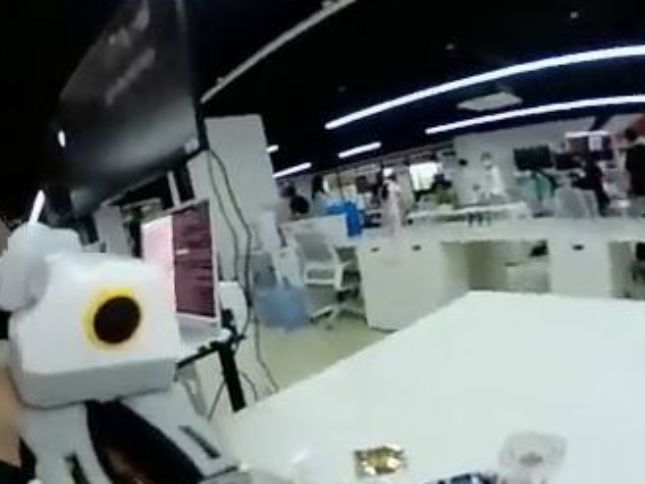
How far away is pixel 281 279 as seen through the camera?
3.984 meters

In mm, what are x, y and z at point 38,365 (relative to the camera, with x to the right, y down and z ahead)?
(-112, 45, 129)

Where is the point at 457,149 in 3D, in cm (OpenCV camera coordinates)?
(207.2, -146.0, 596.3)

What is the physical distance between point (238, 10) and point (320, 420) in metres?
3.152

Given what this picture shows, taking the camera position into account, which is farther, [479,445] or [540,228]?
[540,228]

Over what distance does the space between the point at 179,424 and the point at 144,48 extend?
61.5 cm

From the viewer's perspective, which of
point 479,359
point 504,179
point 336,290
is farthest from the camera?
point 504,179

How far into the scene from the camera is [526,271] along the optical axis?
423.3 centimetres

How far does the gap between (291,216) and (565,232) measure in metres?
2.831

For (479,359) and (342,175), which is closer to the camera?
(479,359)

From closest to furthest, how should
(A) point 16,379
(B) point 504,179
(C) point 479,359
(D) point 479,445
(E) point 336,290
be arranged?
1. (A) point 16,379
2. (D) point 479,445
3. (C) point 479,359
4. (E) point 336,290
5. (B) point 504,179

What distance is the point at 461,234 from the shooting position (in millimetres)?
2814

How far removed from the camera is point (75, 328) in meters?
0.139

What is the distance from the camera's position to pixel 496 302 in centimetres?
105.7

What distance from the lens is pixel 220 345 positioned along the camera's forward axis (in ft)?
2.177

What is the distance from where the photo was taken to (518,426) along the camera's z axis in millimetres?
468

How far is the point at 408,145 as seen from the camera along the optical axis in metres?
5.971

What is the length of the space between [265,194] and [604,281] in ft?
13.268

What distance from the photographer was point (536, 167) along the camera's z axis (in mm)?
5149

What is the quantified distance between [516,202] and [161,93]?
5.607 meters

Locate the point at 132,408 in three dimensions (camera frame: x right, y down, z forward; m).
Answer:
(-0.085, 0.074, 0.160)

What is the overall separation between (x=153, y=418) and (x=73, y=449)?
4.3 cm

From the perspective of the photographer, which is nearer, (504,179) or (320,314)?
(320,314)
